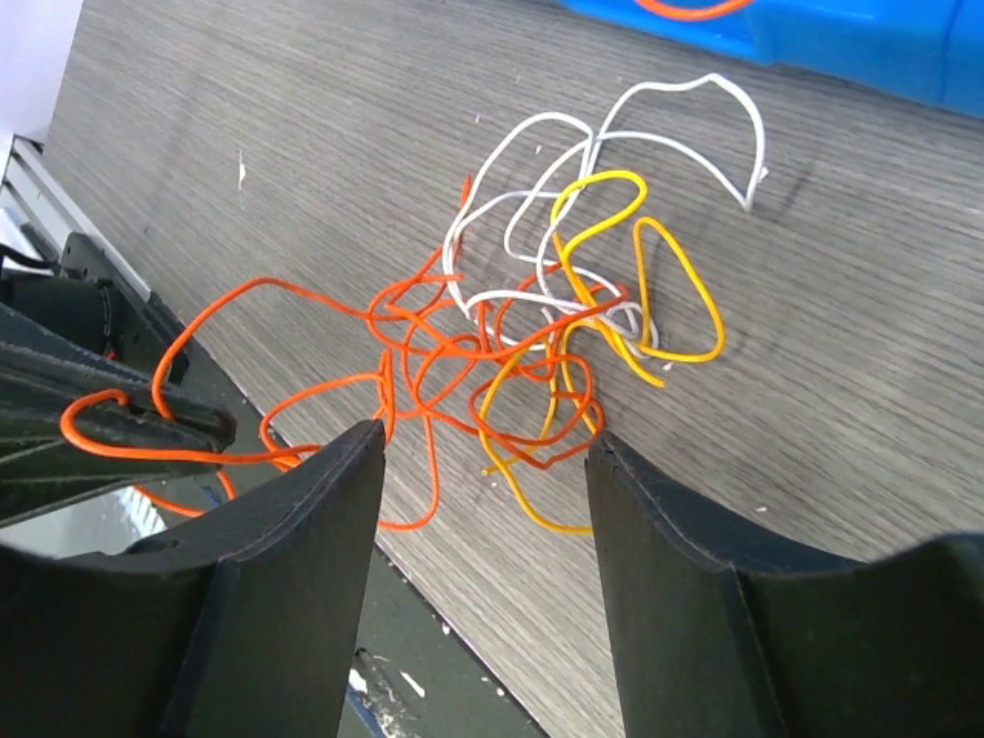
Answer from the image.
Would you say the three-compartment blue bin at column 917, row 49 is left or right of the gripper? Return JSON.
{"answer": "right"}
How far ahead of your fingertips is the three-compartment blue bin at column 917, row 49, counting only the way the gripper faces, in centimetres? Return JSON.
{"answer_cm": 3.8}
